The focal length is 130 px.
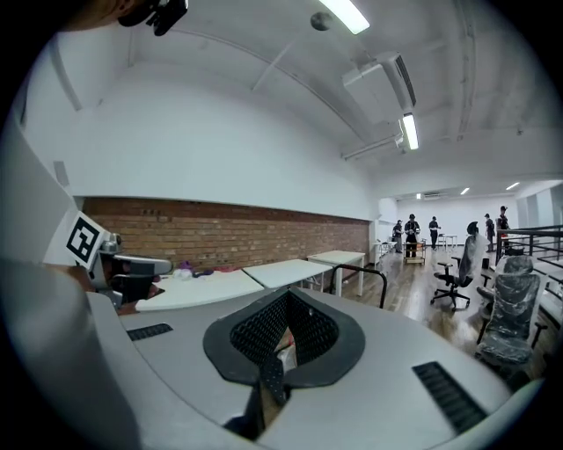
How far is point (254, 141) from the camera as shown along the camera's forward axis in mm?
1367

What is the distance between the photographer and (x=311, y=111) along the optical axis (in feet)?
5.96

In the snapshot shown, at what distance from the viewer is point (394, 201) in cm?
508.1

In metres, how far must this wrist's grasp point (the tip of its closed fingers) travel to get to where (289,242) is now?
1.67

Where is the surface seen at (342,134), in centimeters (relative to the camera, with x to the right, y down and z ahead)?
(122.6, -189.2, 241.4)

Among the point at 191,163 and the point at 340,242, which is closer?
the point at 191,163

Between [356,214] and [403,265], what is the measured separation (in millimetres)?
2317

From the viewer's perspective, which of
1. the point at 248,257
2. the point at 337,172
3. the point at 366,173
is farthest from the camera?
the point at 366,173

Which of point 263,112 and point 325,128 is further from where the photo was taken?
point 325,128

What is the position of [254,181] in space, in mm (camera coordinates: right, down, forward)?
(-327, -442, 1357)

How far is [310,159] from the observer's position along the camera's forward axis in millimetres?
1935

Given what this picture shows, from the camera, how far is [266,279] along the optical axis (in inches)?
40.56

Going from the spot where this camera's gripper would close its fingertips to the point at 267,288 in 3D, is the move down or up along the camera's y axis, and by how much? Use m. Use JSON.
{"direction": "down", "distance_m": 0.432}

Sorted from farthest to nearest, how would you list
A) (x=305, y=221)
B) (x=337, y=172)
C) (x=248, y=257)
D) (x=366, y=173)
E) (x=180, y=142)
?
(x=366, y=173) > (x=337, y=172) > (x=305, y=221) > (x=248, y=257) > (x=180, y=142)

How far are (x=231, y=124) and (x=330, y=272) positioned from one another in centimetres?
263.0

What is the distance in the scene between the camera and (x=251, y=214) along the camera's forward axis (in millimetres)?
1451

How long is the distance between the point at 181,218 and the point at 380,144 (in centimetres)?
336.8

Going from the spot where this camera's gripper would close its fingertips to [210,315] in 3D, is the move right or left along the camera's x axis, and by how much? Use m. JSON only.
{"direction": "left", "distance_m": 0.364}

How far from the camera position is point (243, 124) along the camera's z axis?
1.28 meters

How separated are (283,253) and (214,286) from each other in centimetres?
99.7

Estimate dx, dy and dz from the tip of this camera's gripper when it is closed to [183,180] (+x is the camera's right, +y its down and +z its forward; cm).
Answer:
(-85.9, -41.4, 83.2)

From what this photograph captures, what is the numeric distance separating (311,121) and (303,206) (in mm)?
1638

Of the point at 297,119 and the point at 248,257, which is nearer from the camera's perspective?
the point at 248,257

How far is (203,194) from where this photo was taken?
104.5 centimetres

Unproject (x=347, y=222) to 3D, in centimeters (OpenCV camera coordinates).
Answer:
(136.0, -0.4, 277.7)

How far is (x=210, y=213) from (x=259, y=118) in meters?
1.31

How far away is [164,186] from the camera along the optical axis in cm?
84.1
